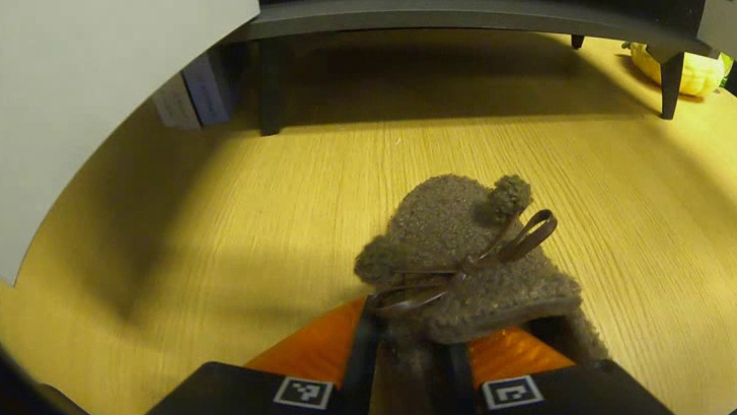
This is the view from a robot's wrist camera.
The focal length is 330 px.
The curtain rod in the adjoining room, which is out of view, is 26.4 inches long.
Is the surface at (425, 65) nearer to the point the photo was taken from than the brown fuzzy slipper at (469, 268)? (yes/no) Answer: no
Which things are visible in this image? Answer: A fuzzy brown item with a bow, a gripper with orange fingers, a wood-grain surface, dark furniture with short legs, and a yellow gourd-like object are visible.
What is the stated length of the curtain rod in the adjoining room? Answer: 26.4 inches
Judging by depth only, is the surface at (516, 369) nearer to the viewer than the wooden floor at (267, 207)? (yes/no) Answer: yes
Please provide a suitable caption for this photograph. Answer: A gripper handling a fuzzy brown item with a bow on a wood-grain surface.
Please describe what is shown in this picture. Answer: A gripper with orange fingers is at a fuzzy brown slipper-like item with a bow and pom-poms, above a light wood-grain surface with a dark, short-legged piece of furniture behind it.
